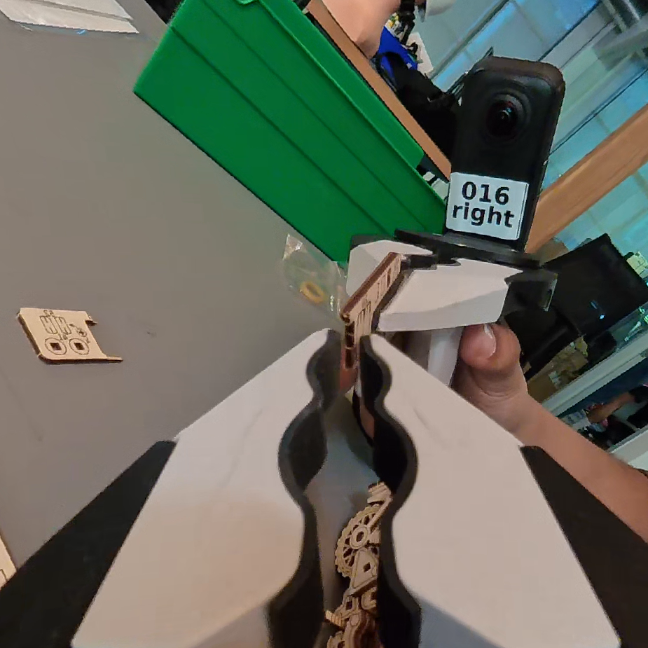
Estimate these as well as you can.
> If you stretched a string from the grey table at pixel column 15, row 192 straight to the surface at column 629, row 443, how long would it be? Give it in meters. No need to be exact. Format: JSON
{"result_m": 3.16}
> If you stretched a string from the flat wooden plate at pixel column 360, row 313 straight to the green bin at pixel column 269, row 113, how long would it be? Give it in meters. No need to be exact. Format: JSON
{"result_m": 0.30}
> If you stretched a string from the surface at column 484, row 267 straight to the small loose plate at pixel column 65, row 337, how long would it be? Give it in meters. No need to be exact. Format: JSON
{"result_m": 0.15}
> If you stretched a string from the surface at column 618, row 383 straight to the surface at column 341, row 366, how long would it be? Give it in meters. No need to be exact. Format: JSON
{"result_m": 4.27}
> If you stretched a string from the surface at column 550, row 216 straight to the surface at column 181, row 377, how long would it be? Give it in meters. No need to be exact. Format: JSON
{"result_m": 2.78}
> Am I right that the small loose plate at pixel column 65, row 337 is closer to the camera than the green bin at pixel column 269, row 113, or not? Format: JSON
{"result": true}
